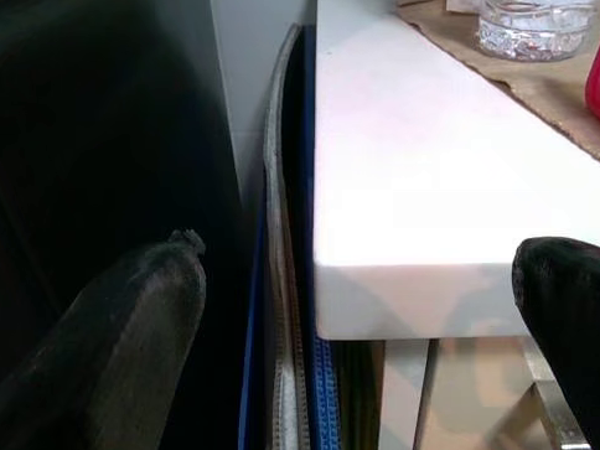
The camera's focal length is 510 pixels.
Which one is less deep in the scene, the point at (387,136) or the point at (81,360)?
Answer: Comparing how far the point at (387,136) and the point at (81,360) are from the camera, the nearer is the point at (81,360).
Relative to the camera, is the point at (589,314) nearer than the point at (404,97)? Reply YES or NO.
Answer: YES
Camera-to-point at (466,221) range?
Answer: Judging by eye, the point at (466,221) is 16.9cm from the camera.
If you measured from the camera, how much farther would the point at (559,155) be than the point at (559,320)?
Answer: Along the optical axis, the point at (559,155) is offset behind the point at (559,320) by 11.9cm.
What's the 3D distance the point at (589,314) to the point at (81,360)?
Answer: Between the point at (589,314) and the point at (81,360), the distance is 7.2cm.
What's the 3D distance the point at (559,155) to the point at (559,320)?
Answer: The point at (559,155) and the point at (559,320) are 14.2cm apart.
